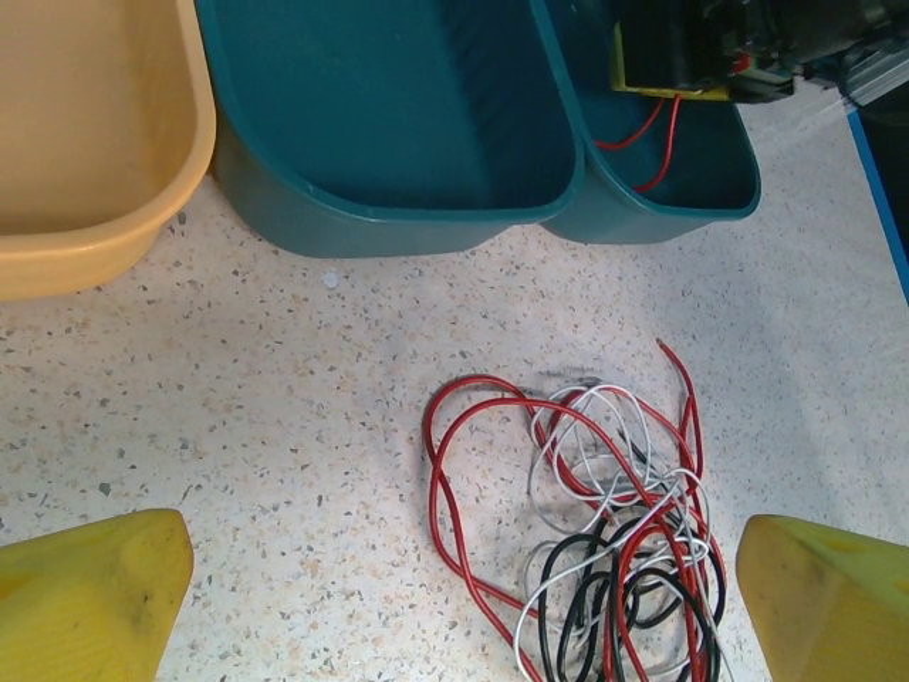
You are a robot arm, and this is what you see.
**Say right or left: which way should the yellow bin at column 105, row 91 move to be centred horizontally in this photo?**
right

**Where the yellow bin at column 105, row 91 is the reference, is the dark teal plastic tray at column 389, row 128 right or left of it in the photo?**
right

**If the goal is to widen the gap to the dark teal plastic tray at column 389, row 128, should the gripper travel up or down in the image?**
down

